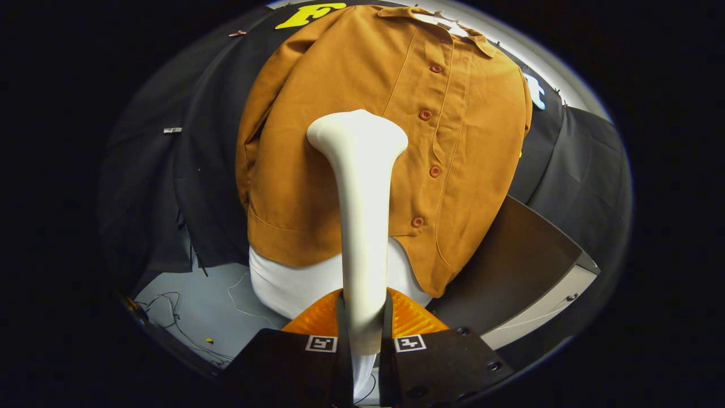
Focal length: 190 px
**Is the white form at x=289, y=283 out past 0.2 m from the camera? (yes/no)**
Yes

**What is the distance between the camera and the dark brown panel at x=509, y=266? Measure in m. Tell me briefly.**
About 0.183 m from the camera.

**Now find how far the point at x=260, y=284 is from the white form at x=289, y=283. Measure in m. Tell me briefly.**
roughly 0.059 m

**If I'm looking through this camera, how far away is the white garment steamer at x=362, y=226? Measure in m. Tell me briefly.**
Approximately 0.115 m.

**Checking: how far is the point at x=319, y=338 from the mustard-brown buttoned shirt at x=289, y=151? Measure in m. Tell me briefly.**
roughly 0.204 m

